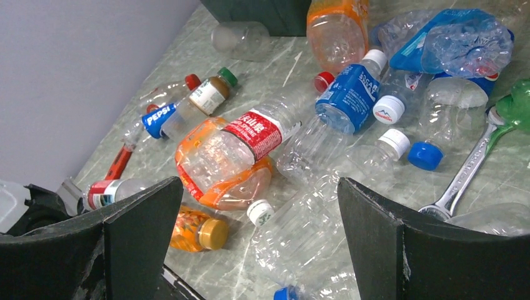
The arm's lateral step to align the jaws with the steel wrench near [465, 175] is 20.8 cm right.
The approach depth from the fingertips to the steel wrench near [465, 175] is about 7.7 cm.
